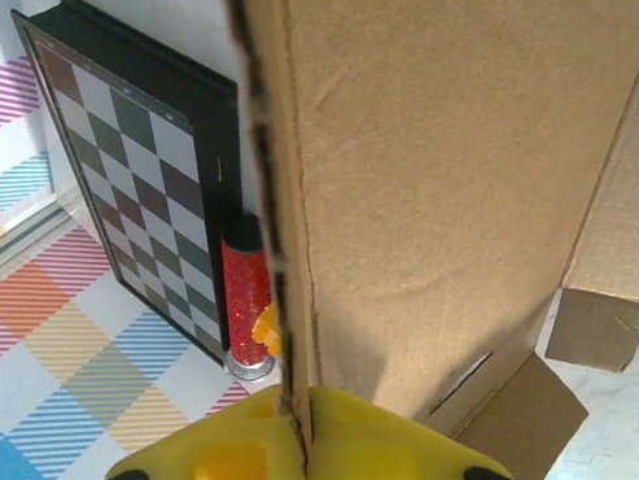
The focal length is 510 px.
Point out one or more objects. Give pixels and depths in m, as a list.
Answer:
- raised box panel (445, 143): 0.106 m

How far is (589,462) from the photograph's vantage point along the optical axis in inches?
13.30

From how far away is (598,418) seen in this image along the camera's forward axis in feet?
1.00

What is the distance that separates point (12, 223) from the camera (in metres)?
0.71

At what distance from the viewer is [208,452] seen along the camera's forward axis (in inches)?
2.78

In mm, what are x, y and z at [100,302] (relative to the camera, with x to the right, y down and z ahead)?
(-332, 95, 758)

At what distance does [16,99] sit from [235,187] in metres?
0.32

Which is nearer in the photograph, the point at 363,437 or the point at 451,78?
the point at 363,437

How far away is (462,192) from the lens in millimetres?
121

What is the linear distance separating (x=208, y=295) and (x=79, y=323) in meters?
0.38

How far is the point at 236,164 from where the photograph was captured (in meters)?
0.36

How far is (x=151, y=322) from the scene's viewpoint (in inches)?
30.50

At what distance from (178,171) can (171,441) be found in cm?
29.3

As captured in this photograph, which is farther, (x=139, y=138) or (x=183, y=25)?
(x=139, y=138)

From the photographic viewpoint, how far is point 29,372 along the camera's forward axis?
689 millimetres

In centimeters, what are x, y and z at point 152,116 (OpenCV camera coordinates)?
(-10.6, -7.9, 31.7)

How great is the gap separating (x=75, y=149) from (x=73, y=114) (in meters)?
0.05

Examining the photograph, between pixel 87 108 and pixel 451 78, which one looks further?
pixel 87 108
